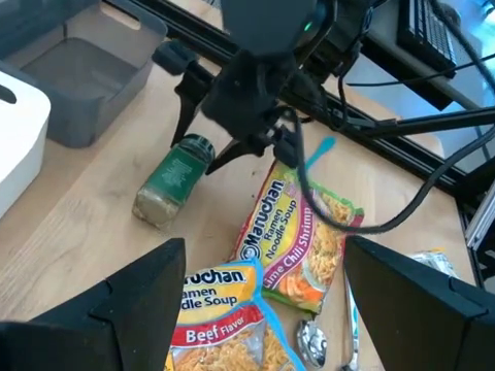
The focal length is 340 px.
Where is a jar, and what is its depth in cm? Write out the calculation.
Location: (164, 192)
Endpoints: (157, 167), (190, 191)
Size in the image = √((190 − 157)² + (191 − 167)²) = 41 px
Physical size ≈ 4.2 cm
Distance = focal length × physical size / size in the image = 340 × 4.2 / 41 = 34.8 cm
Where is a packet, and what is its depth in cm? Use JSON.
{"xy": [295, 243], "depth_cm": 34.7}
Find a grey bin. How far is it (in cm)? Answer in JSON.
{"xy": [52, 41], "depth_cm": 42.4}
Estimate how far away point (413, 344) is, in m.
0.073
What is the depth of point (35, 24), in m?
0.383
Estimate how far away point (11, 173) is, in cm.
26.5
